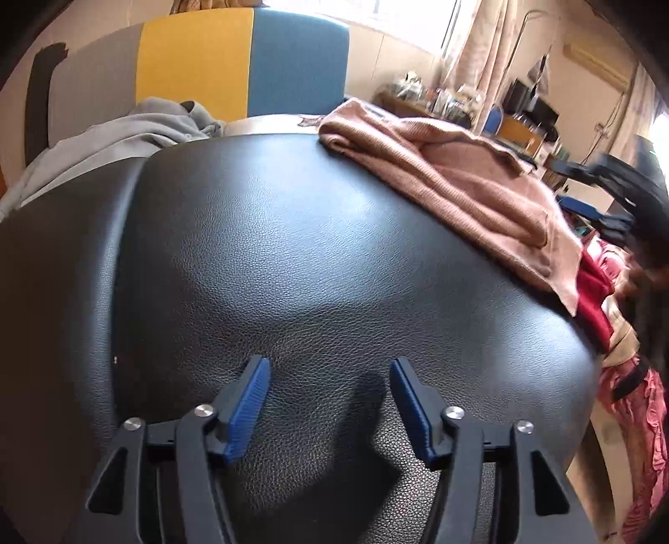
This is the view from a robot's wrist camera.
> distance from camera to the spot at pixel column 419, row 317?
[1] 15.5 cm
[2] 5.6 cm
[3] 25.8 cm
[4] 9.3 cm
[1]
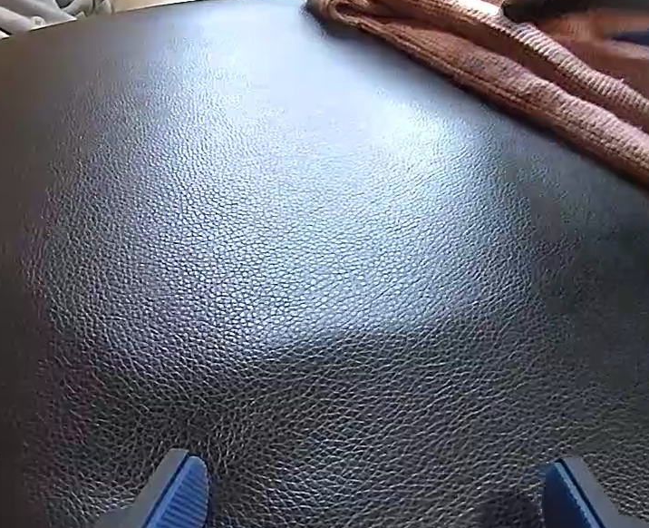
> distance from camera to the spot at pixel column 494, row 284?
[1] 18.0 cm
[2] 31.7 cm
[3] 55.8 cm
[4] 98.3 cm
[1]
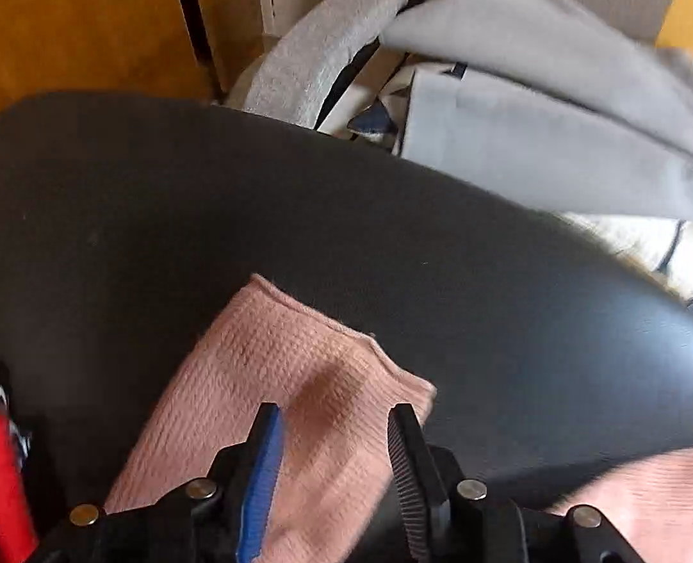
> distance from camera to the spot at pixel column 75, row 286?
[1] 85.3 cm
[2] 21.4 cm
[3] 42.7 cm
[2]
